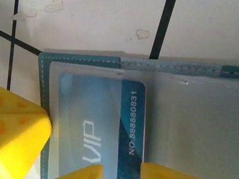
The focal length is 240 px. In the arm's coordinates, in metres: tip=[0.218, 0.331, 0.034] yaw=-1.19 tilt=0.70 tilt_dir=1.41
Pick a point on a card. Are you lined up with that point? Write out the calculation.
Card: at (103, 121)
Going straight down, the gripper lands at: (139, 163)
Gap right in the picture: about -0.019 m
Gap up in the picture: about 0.016 m
Picture right, in the arm's axes = (cos(yaw), sin(yaw)) = (cos(-1.19), sin(-1.19)) = (0.372, -0.928)
Picture up, in the arm's axes = (-sin(yaw), cos(yaw)) = (0.928, 0.372)
Move = gap right * picture right + gap up * picture up = -0.019 * (0.372, -0.928) + 0.016 * (0.928, 0.372) = (0.008, 0.024) m
Goal = tip + move = (0.218, 0.331) + (0.008, 0.024) = (0.226, 0.355) m
Length of the move = sqrt(0.008^2 + 0.024^2) = 0.025 m
Lined up (within 0.02 m)? 0.025 >= 0.02, so no
